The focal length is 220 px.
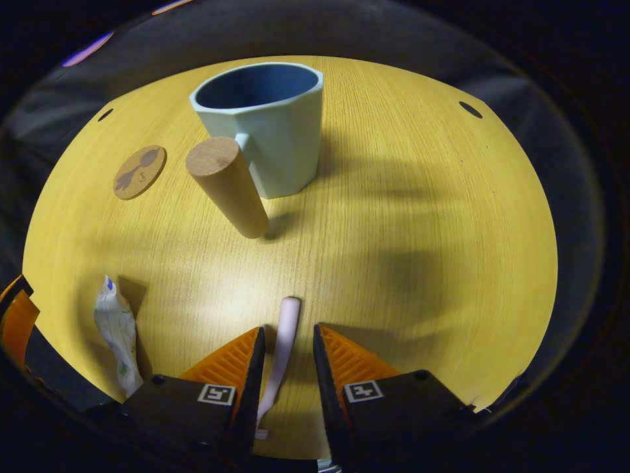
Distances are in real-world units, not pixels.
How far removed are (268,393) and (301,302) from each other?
0.297ft

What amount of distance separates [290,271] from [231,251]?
4.9cm

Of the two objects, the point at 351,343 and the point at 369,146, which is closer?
the point at 351,343

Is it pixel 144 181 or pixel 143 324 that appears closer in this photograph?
pixel 143 324

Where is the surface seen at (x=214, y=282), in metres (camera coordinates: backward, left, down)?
(-0.145, 0.077, 0.040)

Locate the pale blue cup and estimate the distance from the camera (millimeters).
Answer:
(270,128), 91 millimeters

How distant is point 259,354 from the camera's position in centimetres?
10.2

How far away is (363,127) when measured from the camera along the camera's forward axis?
19.3 cm

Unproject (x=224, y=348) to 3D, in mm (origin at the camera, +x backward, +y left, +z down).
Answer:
(-100, 51, 76)

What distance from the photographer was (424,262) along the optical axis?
15.5cm

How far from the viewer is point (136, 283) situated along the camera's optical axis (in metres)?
0.14

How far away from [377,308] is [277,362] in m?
0.09

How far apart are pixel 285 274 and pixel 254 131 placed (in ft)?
0.36

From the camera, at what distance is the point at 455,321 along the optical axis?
0.463 ft

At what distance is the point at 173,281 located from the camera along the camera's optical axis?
14.2 centimetres

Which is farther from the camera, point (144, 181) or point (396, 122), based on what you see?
point (396, 122)

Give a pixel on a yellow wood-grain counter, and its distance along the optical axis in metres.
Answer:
[424, 197], 0.172 metres

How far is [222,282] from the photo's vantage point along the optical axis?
0.14 m

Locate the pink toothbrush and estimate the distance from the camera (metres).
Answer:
[281,348], 0.127 metres

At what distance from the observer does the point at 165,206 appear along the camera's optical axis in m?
0.16
